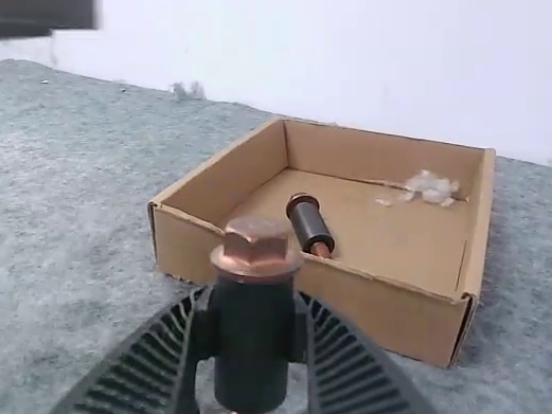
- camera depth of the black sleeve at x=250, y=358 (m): 0.111
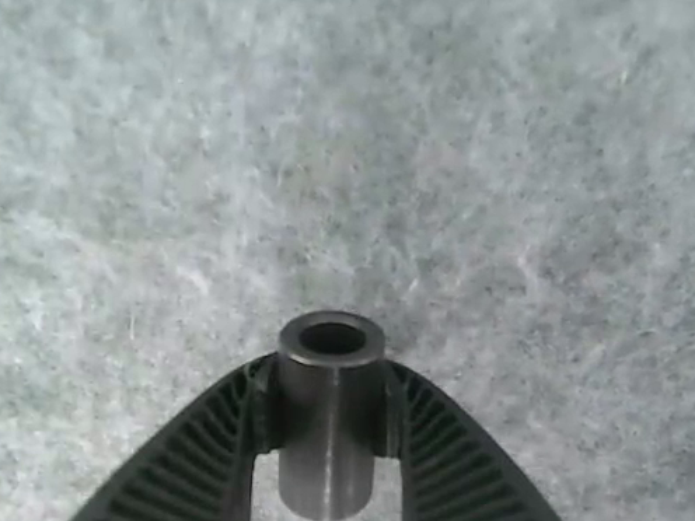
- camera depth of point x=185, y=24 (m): 0.128
